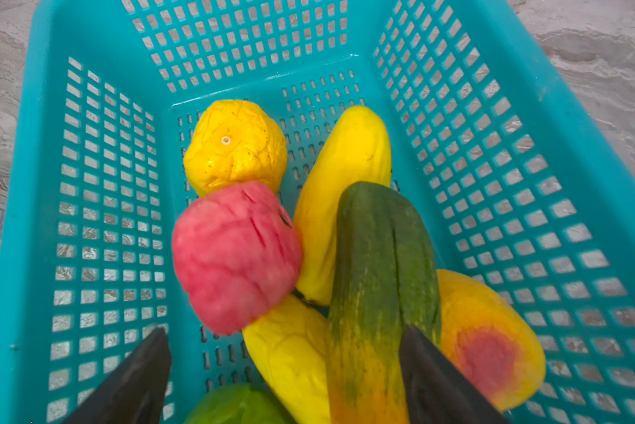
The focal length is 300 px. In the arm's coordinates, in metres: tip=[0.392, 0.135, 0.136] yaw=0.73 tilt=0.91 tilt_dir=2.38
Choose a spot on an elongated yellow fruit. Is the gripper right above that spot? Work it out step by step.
Elongated yellow fruit: at (354, 158)
Spot straight below the gripper: (295, 337)
Error right in the image ~ 0.043 m
Error up in the image ~ 0.101 m
Image right, in the arm's axes = (cos(yaw), sin(yaw)) = (cos(0.73), sin(0.73)) = (0.745, 0.667)
Image up, in the arm's axes = (-sin(yaw), cos(yaw)) = (-0.667, 0.745)
Move = error right * image right + error up * image up = 0.043 * (0.745, 0.667) + 0.101 * (-0.667, 0.745) = (-0.035, 0.104) m
Target = tip + move = (0.392, 0.135) + (-0.035, 0.104) = (0.357, 0.239) m
Length of the move = sqrt((-0.035)**2 + 0.104**2) = 0.110 m
Lined up (within 0.02 m)? 0.110 >= 0.02, so no
